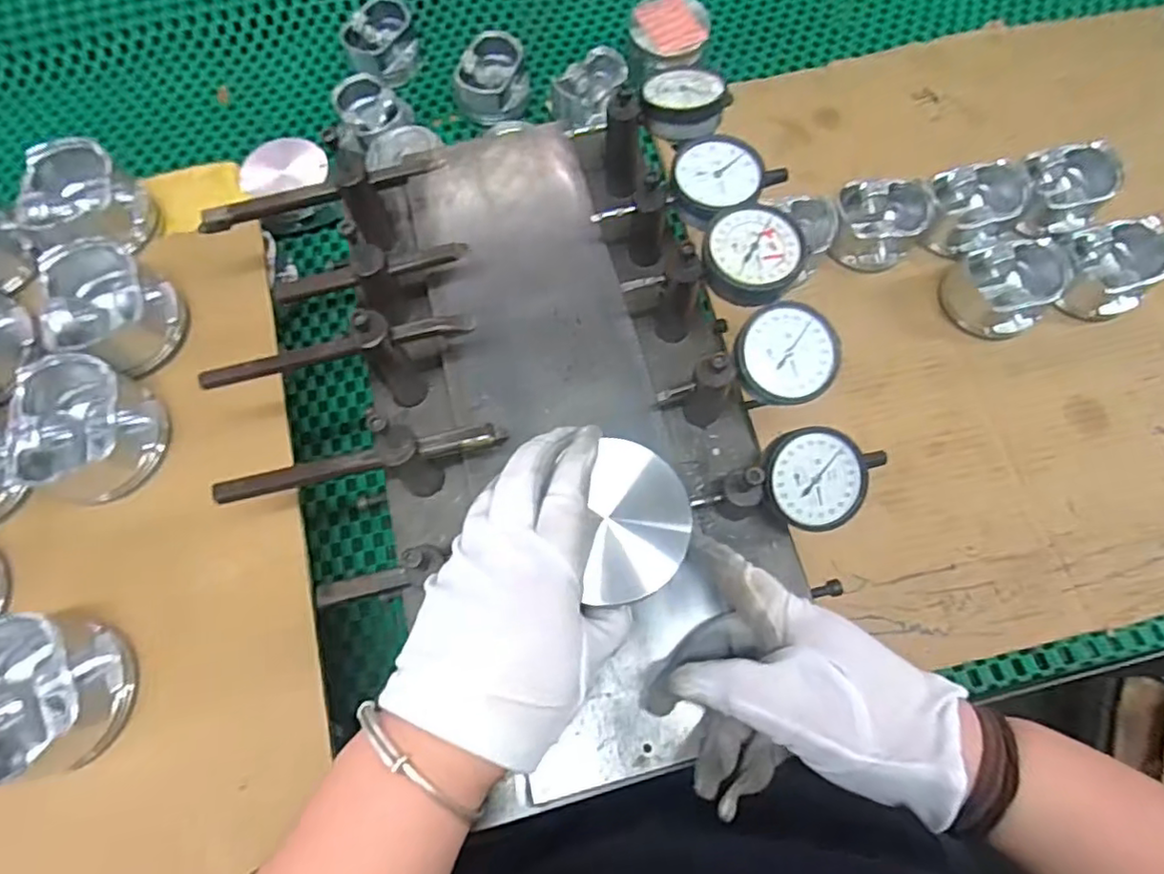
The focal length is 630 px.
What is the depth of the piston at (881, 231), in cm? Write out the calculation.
Endpoints: (838, 217), (933, 217)
True span ≈ 8.6 cm
Span in pixels = 933 − 838 = 95 px
Depth = focal length × true span ÷ span in pixels = 630 × 8.6 ÷ 95 = 57.0 cm
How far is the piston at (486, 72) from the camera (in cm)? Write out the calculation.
Endpoints: (488, 30), (488, 127)
True span ≈ 9.8 cm
Span in pixels = 127 − 30 = 97 px
Depth = focal length × true span ÷ span in pixels = 630 × 9.8 ÷ 97 = 63.6 cm
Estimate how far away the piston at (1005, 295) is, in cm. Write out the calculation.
Endpoints: (938, 283), (1069, 283)
True span ≈ 11.2 cm
Span in pixels = 1069 − 938 = 131 px
Depth = focal length × true span ÷ span in pixels = 630 × 11.2 ÷ 131 = 53.9 cm
